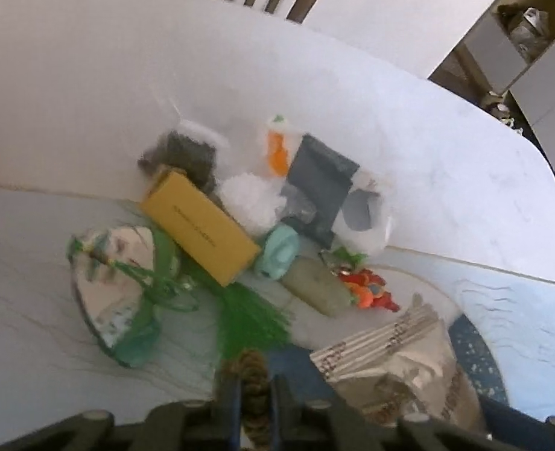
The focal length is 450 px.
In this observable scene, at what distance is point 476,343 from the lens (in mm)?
344

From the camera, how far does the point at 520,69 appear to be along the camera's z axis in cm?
229.7

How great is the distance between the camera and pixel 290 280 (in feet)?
0.939

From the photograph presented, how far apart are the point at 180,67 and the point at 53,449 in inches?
13.80

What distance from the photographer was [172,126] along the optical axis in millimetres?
329

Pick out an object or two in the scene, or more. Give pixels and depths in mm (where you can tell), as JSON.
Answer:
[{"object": "white table", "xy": [450, 138], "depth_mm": 501}, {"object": "yellow box", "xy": [200, 225], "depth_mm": 253}, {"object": "orange-red toy", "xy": [368, 289], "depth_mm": 304}, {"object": "green-tasselled fan", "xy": [125, 283], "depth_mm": 207}, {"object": "brown fabric hair tie", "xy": [256, 410]}]

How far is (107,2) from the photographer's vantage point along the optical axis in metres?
0.385

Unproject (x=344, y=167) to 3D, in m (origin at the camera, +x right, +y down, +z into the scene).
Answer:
(0.044, -0.038, 0.293)

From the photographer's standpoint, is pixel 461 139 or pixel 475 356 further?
pixel 461 139

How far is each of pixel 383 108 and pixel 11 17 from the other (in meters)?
0.386

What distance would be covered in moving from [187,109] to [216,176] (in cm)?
8.0

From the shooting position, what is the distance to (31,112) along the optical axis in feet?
0.933

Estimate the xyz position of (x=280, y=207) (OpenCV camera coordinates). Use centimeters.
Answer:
(0.2, -1.2, 29.4)

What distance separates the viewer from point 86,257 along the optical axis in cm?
20.3

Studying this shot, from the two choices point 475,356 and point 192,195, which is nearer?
point 192,195

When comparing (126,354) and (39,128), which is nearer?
(126,354)

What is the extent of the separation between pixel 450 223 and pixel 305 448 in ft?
1.192

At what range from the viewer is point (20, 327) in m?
0.209
